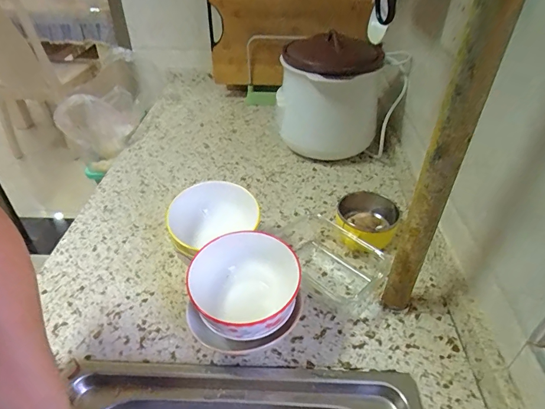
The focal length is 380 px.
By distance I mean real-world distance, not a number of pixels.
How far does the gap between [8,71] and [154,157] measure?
1.695 m

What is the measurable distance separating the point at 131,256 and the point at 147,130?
417mm

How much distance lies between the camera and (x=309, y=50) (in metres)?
0.749

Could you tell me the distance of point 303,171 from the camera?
0.765 m

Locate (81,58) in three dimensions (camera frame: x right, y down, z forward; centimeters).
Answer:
(-112.6, -85.7, 223.5)

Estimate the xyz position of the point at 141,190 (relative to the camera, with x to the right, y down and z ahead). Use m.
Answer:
(-0.247, -0.026, 0.716)

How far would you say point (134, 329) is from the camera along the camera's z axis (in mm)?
484

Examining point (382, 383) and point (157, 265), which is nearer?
point (382, 383)

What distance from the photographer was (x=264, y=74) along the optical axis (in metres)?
0.966

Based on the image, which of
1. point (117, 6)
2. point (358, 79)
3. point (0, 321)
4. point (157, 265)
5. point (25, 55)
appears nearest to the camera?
point (0, 321)

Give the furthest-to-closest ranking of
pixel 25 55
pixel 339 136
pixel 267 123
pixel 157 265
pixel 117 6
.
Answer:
1. pixel 25 55
2. pixel 117 6
3. pixel 267 123
4. pixel 339 136
5. pixel 157 265

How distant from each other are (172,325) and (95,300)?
0.393 ft

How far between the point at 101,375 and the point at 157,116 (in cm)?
67.6

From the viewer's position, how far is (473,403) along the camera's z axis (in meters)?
0.413

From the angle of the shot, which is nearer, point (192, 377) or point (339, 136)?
point (192, 377)

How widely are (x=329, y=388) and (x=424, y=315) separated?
0.167m

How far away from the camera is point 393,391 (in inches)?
16.43

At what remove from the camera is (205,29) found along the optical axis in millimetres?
936

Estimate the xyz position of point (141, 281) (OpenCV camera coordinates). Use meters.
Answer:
(-0.189, 0.111, 0.546)

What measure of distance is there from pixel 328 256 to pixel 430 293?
152 mm

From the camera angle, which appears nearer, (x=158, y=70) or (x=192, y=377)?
(x=192, y=377)

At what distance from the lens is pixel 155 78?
103.3 cm

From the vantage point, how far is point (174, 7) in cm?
96.5
